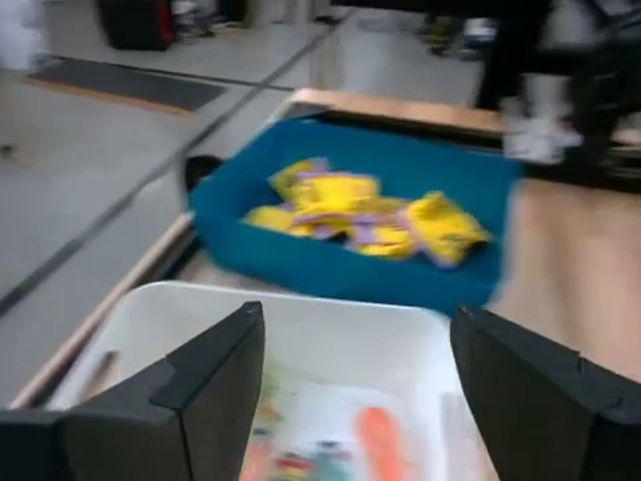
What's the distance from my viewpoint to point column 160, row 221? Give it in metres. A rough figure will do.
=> 1.9
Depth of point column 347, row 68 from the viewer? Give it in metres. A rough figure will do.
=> 3.2
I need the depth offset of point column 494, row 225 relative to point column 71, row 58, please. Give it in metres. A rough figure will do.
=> -3.1
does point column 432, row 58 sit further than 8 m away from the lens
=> Nope
